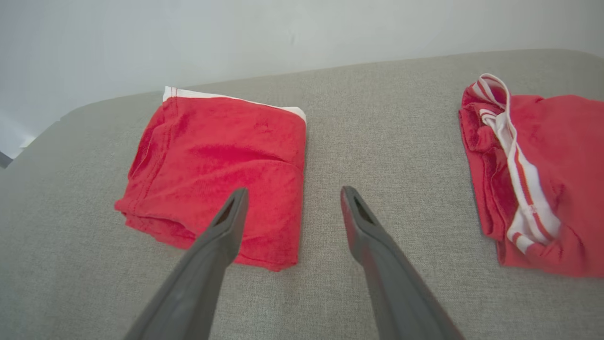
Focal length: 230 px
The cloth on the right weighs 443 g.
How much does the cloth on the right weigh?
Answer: The cloth on the right weighs 443 g.
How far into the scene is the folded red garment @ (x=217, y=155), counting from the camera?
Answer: 8.2 inches
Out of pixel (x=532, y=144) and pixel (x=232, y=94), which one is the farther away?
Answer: pixel (x=232, y=94)
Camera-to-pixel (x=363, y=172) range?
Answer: 8.6 inches
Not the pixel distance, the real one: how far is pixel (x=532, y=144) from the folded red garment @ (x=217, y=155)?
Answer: 10.0 inches
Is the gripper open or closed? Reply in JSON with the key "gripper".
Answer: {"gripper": "open"}
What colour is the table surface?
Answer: Grey
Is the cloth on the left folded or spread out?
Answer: Folded
